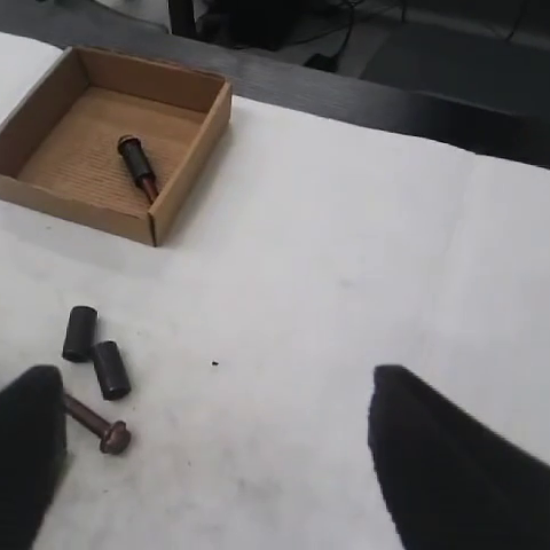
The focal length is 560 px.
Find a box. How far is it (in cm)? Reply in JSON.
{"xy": [63, 196], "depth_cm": 40.9}
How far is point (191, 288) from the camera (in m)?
0.400
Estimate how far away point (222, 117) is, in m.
0.469
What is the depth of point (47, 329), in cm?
38.6
